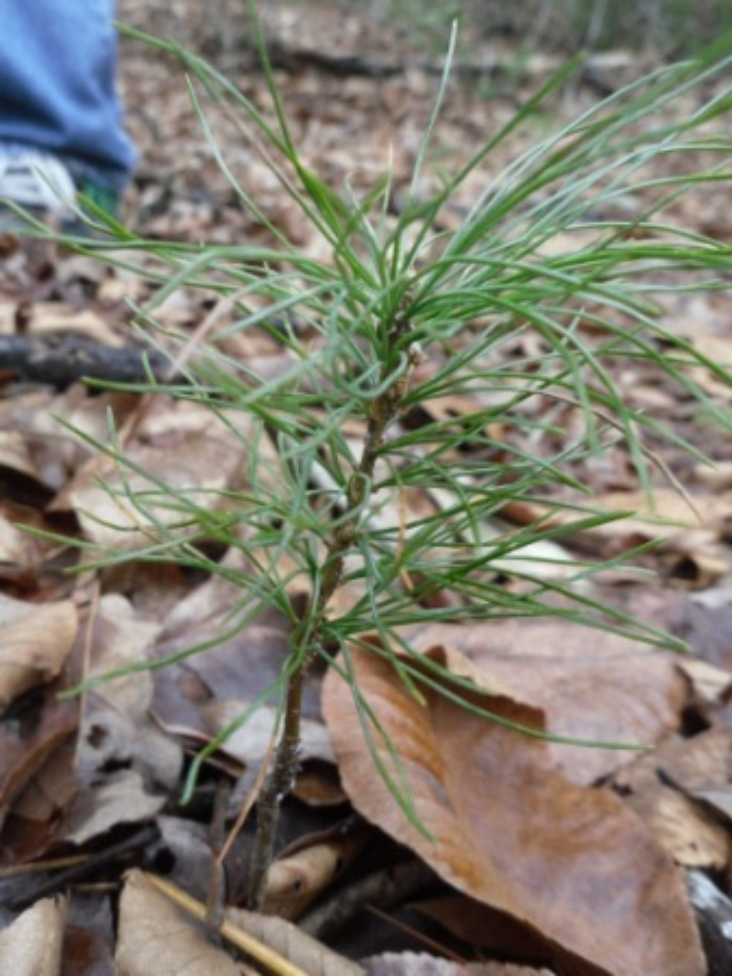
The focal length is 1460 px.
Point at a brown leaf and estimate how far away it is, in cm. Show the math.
Pixel: (574, 685)
Edge pixels: (412, 628), (676, 726)
Apparent span = sqrt((676 - 412)**2 + (726 - 628)**2) = 282 px
True span ~ 9.6 cm
Distance from the camera = focal length * true span / apparent span = 1460 * 9.6 / 282 = 49.7 cm
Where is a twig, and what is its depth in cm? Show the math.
Pixel: (88, 868)
Edge pixels: (9, 907), (157, 831)
Apparent span = sqrt((157 - 9)**2 + (907 - 831)**2) = 166 px
True span ~ 4.4 cm
Distance from the camera = focal length * true span / apparent span = 1460 * 4.4 / 166 = 38.7 cm
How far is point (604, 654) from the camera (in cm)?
51.2
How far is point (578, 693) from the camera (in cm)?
49.2
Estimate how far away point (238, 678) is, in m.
0.468
